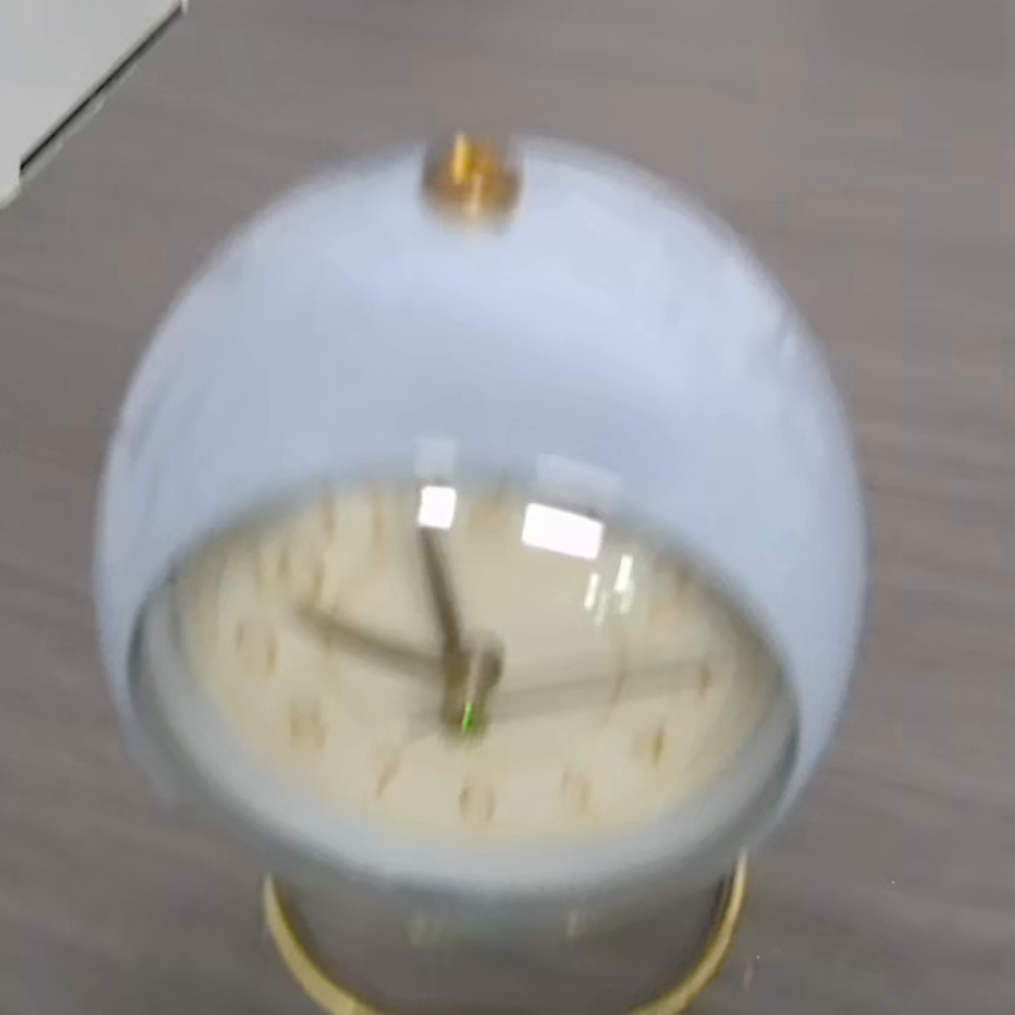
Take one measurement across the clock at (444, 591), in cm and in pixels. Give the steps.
Real size ≈ 7.8 cm
Endpoints: (97, 579), (860, 606)
Size in the image = sqrt((860 - 97)^2 + (606 - 579)^2) = 763 px
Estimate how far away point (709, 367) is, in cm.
10.0
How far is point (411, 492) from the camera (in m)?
0.09
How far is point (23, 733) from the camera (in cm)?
18.0
